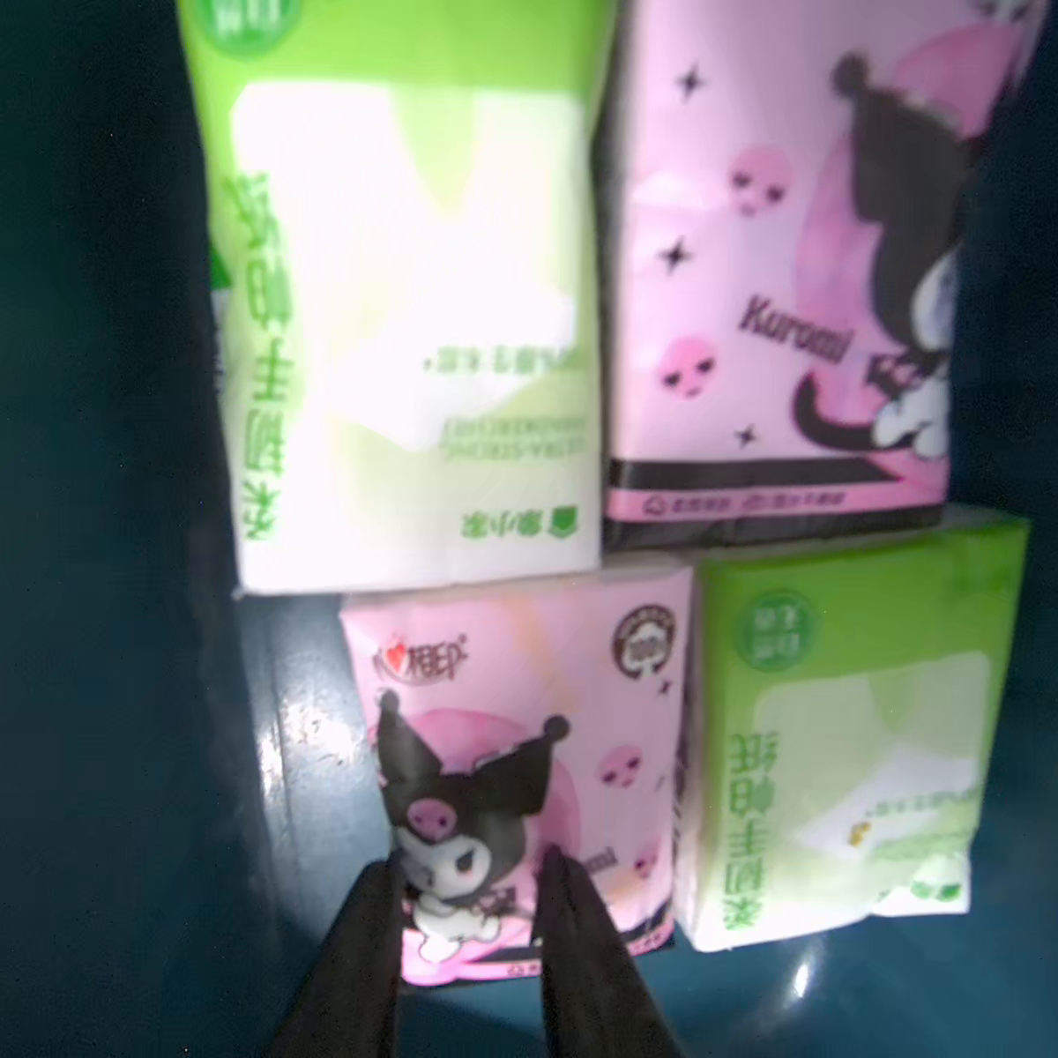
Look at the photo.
<question>To put the pink pack at pixel (522, 681) where the green pack at pixel (852, 641) is, should it go right or left in the photo?</question>
<answer>Right.</answer>
<question>Is the green pack at pixel (852, 641) thinner than 4 inches across? Reply YES or NO.</question>
<answer>YES.</answer>
